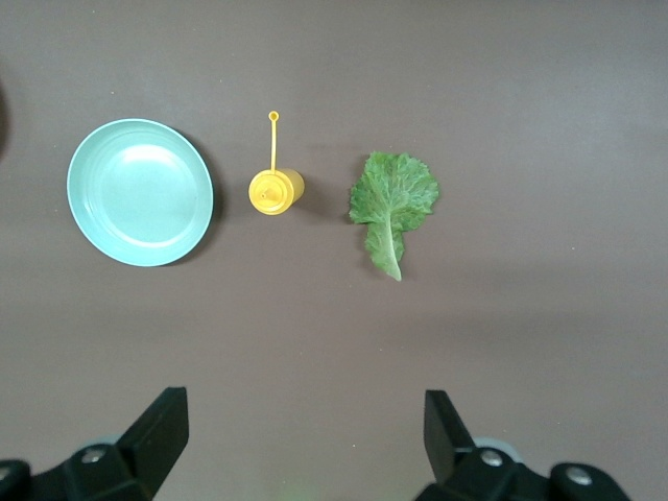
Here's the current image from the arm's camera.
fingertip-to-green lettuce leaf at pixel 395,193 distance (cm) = 41.7
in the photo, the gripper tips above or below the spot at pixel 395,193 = below
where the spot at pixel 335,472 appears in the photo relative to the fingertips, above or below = below
